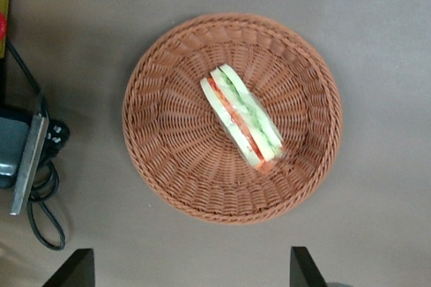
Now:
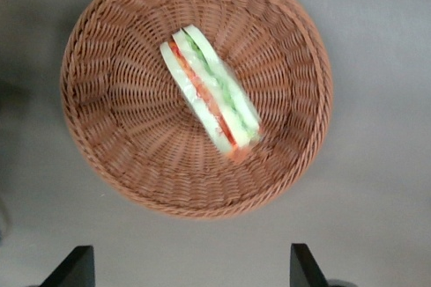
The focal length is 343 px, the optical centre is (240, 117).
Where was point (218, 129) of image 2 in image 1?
[248, 147]
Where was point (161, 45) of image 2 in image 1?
[201, 80]
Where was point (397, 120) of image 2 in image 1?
[401, 138]
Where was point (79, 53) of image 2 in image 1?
[138, 88]
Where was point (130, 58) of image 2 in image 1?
[175, 91]
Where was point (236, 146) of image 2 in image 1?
[263, 161]
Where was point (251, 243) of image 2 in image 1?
[276, 248]
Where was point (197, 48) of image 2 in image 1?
[231, 83]
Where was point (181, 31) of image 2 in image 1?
[217, 69]
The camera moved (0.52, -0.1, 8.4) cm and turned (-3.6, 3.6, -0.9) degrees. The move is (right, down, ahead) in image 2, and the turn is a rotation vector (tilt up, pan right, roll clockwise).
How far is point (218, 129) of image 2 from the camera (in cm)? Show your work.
In image 1: (248, 147)
Lens distortion: small
Without the rotation = (248, 147) rotated by (3.6, -3.6, 0.9) degrees = (226, 125)
Disparity in x = 226 - 218 = 8 px, too small to triangulate
Estimated depth ~ 30.9 cm
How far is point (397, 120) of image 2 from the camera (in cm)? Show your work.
In image 1: (401, 138)
Lens distortion: small
Without the rotation = (401, 138) rotated by (3.6, -3.6, 0.9) degrees = (375, 118)
Disparity in x = 375 - 397 = -22 px
Pixels from centre = 375 - 240 = 135 px
Depth = (focal length * move right - pixels from centre * move ahead) / disparity = (343 * 0.52 - 135 * 8.4) / (-22) = (178.36 - 1134) / (-22) = -955.64 / (-22) = 43.4 cm
